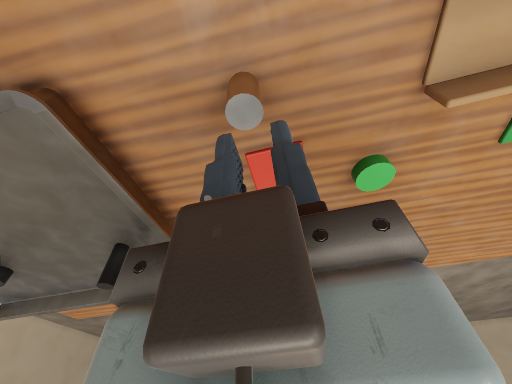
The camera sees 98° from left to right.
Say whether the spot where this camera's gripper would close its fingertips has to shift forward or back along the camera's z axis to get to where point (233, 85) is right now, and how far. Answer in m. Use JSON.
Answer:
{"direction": "forward", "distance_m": 0.063}

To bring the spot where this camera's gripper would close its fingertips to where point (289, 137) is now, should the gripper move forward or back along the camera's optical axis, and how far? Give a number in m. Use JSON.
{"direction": "back", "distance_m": 0.027}

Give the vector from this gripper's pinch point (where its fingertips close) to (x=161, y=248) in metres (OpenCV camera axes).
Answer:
(-0.033, 0.053, -0.075)

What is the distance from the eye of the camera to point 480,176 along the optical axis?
0.367 meters

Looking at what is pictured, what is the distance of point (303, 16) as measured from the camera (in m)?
0.209

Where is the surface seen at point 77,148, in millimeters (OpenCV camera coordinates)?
(-194, -47, 244)

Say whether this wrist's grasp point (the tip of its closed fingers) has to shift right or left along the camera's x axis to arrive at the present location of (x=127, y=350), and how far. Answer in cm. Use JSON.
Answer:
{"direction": "left", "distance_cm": 3.3}

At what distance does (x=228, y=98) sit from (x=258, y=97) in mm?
28

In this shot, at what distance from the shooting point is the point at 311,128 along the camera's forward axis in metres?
0.291

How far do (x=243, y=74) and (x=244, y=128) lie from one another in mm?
61

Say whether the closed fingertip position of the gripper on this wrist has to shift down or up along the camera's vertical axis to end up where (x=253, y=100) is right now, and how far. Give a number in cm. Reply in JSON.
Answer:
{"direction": "up", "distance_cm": 5.0}

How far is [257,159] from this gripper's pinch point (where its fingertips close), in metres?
0.157

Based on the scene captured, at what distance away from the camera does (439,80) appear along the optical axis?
0.248 metres

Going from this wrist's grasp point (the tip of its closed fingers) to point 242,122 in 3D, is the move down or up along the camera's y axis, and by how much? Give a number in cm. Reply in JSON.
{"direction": "up", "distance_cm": 3.4}

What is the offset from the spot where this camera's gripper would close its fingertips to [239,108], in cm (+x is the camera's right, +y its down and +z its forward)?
(-1.5, -4.4, 5.1)

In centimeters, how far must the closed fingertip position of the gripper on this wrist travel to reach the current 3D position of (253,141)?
15.0

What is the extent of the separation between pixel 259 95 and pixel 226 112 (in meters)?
0.036

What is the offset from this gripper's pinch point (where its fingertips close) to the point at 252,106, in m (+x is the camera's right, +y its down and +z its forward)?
(-0.003, -0.046, 0.050)

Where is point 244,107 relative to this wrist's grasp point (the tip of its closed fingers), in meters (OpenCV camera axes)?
(-0.010, -0.045, 0.051)

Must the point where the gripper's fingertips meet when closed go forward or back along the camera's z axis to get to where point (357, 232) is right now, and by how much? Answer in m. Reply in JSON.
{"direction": "back", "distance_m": 0.089}
